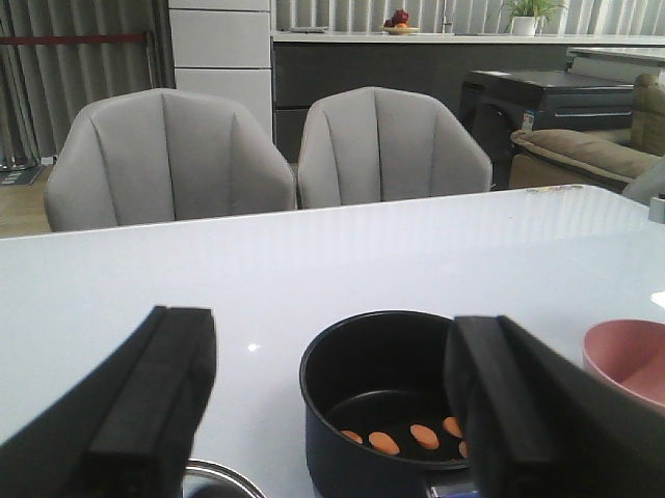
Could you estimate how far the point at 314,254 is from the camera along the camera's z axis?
76.6 centimetres

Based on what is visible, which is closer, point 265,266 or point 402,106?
point 265,266

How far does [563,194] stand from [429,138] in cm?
34.9

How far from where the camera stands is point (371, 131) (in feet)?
4.11

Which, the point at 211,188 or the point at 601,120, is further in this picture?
the point at 601,120

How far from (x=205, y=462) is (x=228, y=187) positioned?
0.79 metres

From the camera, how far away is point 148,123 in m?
1.08

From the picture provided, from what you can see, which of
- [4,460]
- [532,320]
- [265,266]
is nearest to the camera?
[4,460]

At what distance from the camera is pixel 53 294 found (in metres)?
0.65

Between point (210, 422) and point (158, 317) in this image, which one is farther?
point (210, 422)

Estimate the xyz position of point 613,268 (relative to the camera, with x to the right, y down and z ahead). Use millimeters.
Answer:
(407, 61, 746)

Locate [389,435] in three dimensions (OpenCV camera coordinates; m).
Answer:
(0.048, 0.180, 0.441)

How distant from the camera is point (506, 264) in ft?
2.46

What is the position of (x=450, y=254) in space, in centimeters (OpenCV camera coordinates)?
(17.8, 4.4, 77.5)

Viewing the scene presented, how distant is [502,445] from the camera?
79 millimetres

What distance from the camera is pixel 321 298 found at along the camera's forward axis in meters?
0.65

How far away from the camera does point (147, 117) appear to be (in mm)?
1083

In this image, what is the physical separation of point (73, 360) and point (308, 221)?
1.458 feet

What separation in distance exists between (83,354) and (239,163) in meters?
0.64

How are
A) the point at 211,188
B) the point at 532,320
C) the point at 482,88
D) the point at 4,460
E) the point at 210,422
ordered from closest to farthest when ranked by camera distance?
the point at 4,460
the point at 210,422
the point at 532,320
the point at 211,188
the point at 482,88

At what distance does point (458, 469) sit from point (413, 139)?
1020 mm

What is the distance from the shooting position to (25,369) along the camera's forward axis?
1.680ft
